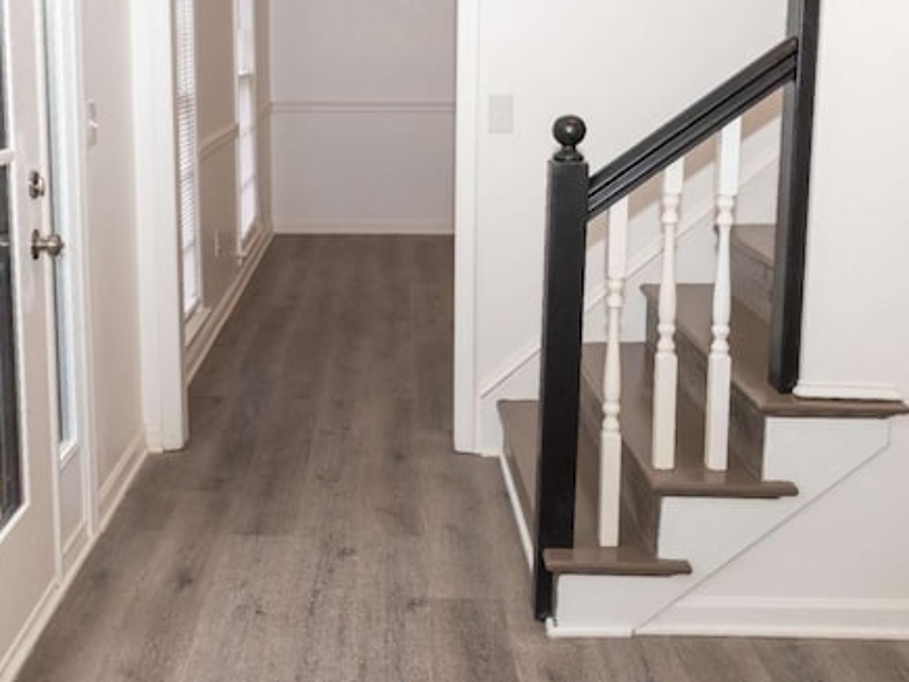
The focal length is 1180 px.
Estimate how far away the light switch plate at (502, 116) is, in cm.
372.3
